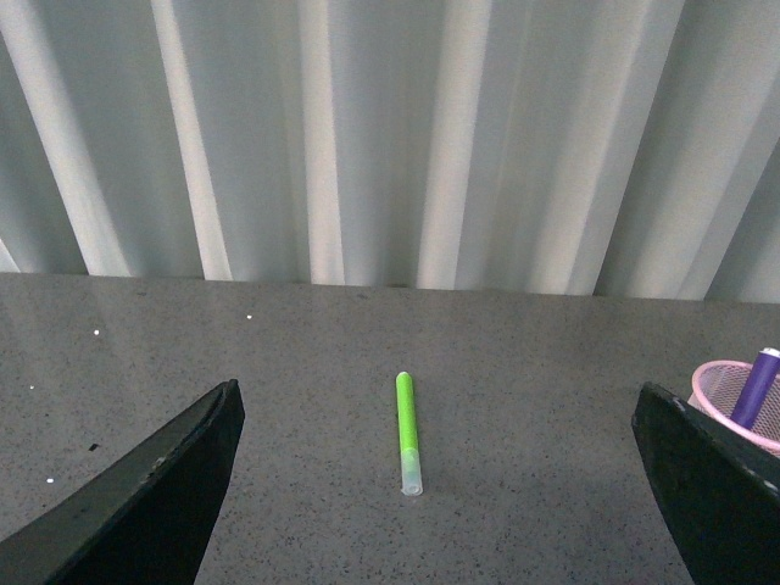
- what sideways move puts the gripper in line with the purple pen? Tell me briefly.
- Maybe 0.291m right.
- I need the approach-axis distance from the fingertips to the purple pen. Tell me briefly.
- Still 0.226m.
